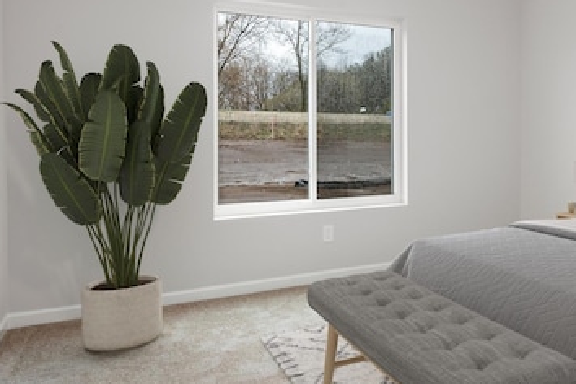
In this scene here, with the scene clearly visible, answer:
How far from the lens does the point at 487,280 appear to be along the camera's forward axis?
217 centimetres

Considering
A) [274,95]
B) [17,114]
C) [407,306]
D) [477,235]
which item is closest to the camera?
[407,306]

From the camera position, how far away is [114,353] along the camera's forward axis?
9.85 feet

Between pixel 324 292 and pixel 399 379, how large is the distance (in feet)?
2.04

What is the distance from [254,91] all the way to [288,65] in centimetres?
33

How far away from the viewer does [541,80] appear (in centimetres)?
423

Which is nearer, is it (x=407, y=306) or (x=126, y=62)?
(x=407, y=306)

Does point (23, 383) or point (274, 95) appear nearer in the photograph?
point (23, 383)

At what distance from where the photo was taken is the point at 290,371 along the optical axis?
8.61 ft

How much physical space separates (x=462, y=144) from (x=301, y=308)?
1.90 metres

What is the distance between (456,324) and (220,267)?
220cm

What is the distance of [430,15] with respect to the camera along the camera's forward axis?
13.6 ft

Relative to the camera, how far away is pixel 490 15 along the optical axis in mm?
4299

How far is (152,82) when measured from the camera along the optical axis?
2.94 metres

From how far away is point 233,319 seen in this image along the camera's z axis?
3.40 metres

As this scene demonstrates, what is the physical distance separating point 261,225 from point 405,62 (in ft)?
5.41

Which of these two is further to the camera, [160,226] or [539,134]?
[539,134]

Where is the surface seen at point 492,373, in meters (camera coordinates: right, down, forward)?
(0.55, 0.48, 1.47)

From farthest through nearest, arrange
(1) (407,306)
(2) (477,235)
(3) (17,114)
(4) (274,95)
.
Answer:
(4) (274,95), (3) (17,114), (2) (477,235), (1) (407,306)

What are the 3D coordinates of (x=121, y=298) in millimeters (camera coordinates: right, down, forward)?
(-804, 513, 2979)

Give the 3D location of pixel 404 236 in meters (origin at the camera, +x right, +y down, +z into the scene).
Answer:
(0.91, 0.35, 4.26)

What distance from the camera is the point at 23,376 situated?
2.80 m

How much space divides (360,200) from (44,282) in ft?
6.94
